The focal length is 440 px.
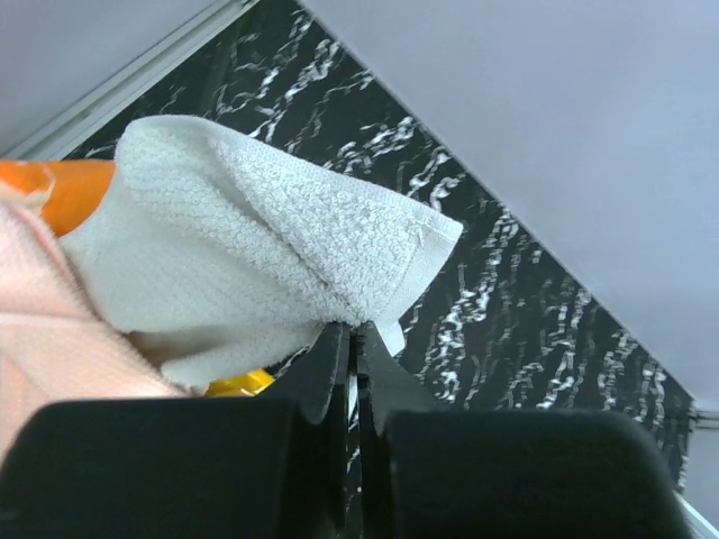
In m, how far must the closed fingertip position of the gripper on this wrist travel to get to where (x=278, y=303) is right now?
0.028

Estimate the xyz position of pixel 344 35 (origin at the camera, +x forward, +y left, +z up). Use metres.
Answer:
(0.648, 0.025, 0.355)

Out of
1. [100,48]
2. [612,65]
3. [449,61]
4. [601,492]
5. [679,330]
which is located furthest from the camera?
[679,330]

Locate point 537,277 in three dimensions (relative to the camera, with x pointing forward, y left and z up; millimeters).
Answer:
(751, -304, -7)

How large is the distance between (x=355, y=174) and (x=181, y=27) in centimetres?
28.3

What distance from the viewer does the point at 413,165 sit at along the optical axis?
671 mm

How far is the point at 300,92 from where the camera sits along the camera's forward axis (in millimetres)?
600

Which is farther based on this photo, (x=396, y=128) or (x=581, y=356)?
(x=581, y=356)

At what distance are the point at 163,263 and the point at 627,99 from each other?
0.571m

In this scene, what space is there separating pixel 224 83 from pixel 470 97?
33.8 cm

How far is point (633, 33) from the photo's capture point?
1.537ft

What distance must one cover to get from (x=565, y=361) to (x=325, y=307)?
70.8 cm

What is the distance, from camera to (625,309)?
80.8 centimetres

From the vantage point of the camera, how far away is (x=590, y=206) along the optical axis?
0.669 m

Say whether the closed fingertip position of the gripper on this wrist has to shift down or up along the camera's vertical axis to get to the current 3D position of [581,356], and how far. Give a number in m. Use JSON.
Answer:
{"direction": "down", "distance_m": 0.126}

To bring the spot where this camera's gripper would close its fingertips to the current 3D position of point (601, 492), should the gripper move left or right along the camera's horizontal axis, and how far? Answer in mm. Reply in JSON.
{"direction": "right", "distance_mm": 19}

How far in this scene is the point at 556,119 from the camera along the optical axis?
0.587 metres

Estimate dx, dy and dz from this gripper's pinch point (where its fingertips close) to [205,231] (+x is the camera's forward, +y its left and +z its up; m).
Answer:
(0.005, 0.053, 0.034)

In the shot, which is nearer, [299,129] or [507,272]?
[299,129]

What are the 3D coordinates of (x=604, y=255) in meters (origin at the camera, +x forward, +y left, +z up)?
(0.732, -0.410, 0.031)

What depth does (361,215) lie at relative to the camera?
0.145 metres

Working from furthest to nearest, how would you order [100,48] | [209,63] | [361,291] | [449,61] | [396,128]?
1. [396,128]
2. [449,61]
3. [209,63]
4. [100,48]
5. [361,291]

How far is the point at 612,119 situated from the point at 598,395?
47.0cm

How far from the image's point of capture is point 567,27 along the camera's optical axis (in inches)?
19.47

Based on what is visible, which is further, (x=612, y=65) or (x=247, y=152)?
(x=612, y=65)

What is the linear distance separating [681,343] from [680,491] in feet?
0.929

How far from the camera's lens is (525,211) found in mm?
745
